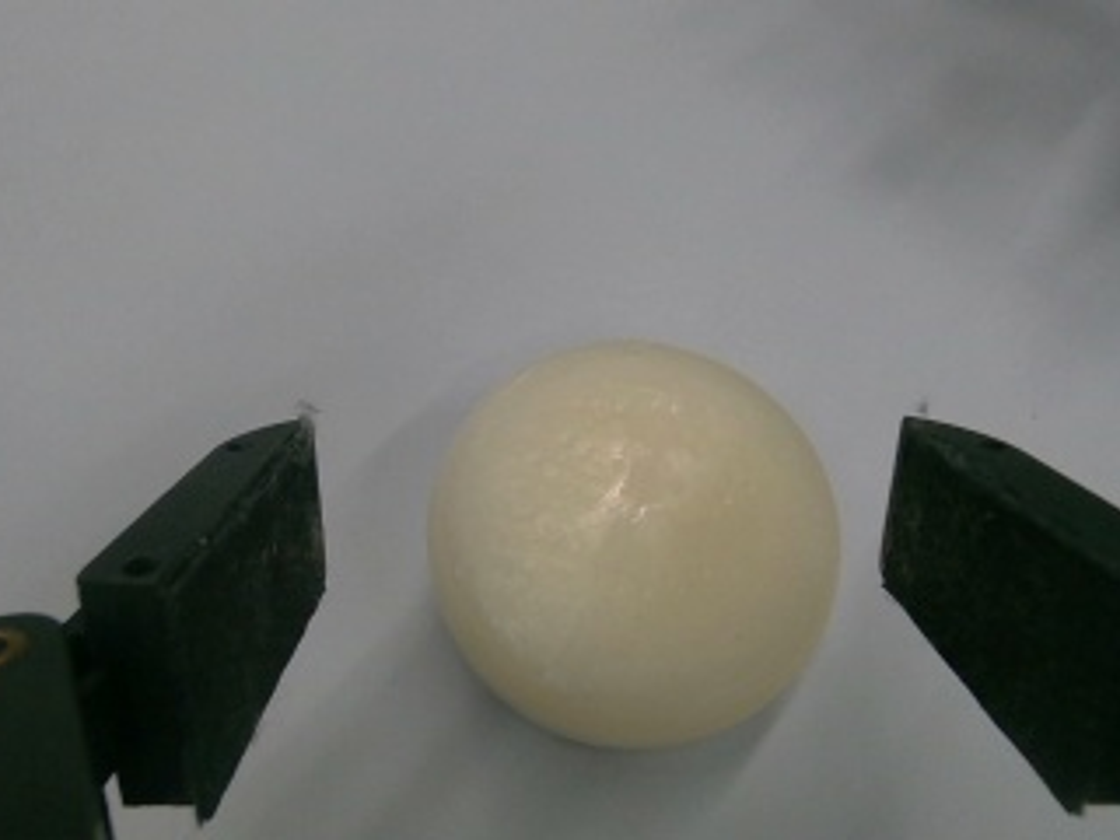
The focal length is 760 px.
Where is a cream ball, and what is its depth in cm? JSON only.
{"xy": [635, 537], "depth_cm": 11.4}
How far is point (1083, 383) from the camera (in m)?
0.170
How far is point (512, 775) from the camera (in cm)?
12.8
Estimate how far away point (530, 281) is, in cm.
18.2
